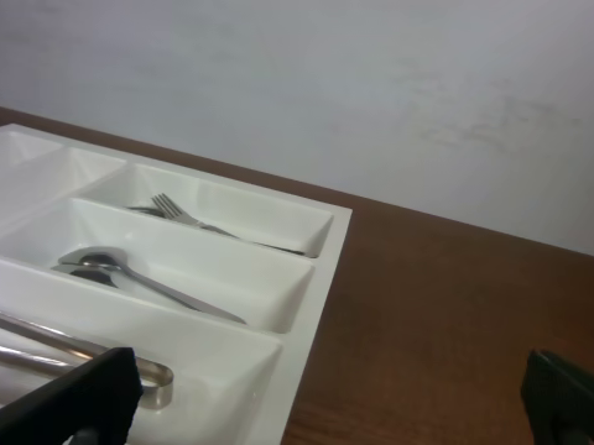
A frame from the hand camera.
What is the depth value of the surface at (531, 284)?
47.8 centimeters
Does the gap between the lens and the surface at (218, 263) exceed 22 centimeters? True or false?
true
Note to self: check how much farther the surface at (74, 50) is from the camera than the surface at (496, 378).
30.9 centimeters
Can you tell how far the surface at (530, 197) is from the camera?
56.8 centimeters
